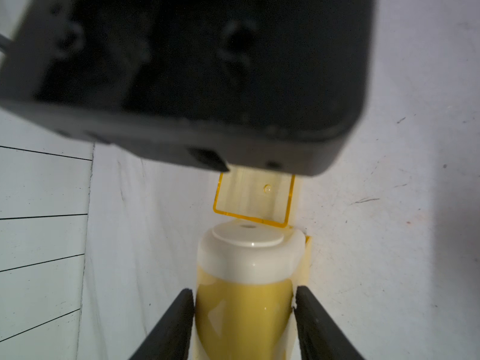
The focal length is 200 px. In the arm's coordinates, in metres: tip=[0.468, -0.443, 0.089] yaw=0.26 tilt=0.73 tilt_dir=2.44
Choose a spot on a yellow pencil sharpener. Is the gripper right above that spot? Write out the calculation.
Yellow pencil sharpener: pixel (244, 312)
Where the gripper would land: (232, 294)
Gap right in the image ≈ 0.015 m
Gap up in the image ≈ 0.003 m
Image right, in the arm's axes = (cos(yaw), sin(yaw)) = (cos(0.26), sin(0.26)) = (0.966, 0.257)
Image up, in the arm's axes = (-sin(yaw), cos(yaw)) = (-0.257, 0.966)
Move = gap right · image right + gap up · image up = 0.015 · (0.966, 0.257) + 0.003 · (-0.257, 0.966) = (0.014, 0.007) m
New position = tip + move = (0.468, -0.443) + (0.014, 0.007) = (0.482, -0.436) m
Distance to move = √(0.014² + 0.007²) = 0.016 m
Lined up (within 0.02 m)? 0.016 < 0.02, so yes
